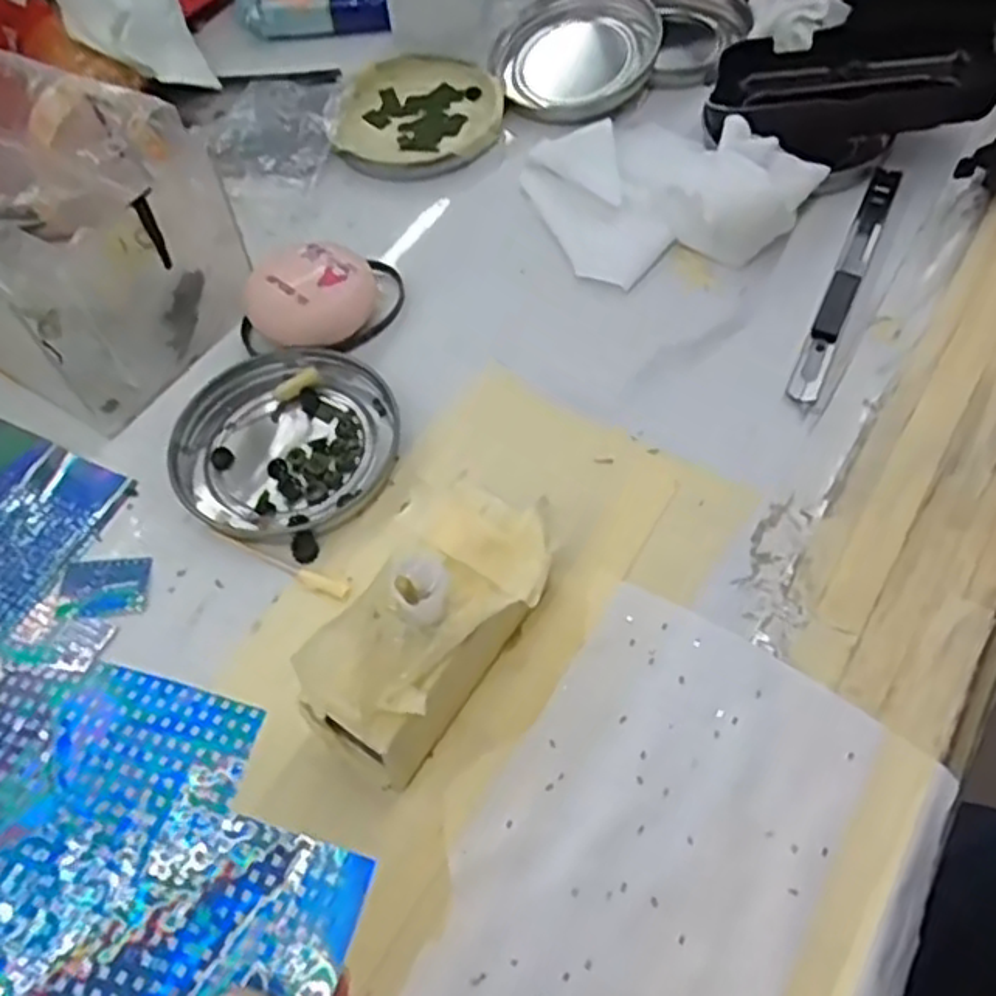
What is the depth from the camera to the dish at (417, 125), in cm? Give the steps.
Edge pixels: (334, 117), (502, 117)
Real span parallel to the image plane ~ 7.8 cm
Span in the image = 502 - 334 = 168 px
Focal length ~ 890 px
Depth = focal length * real span / span in the image = 890 * 7.8 / 168 = 41.3 cm
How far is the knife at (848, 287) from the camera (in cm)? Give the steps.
Edge pixels: (890, 168), (798, 404)
Real span parallel to the image plane ~ 9.5 cm
Span in the image = sqrt((890 - 798)**2 + (404 - 168)**2) = 253 px
Depth = focal length * real span / span in the image = 890 * 9.5 / 253 = 33.4 cm
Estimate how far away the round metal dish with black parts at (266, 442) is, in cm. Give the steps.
Edge pixels: (168, 445), (400, 445)
Real span parallel to the image plane ~ 8.2 cm
Span in the image = 400 - 168 = 232 px
Depth = focal length * real span / span in the image = 890 * 8.2 / 232 = 31.5 cm
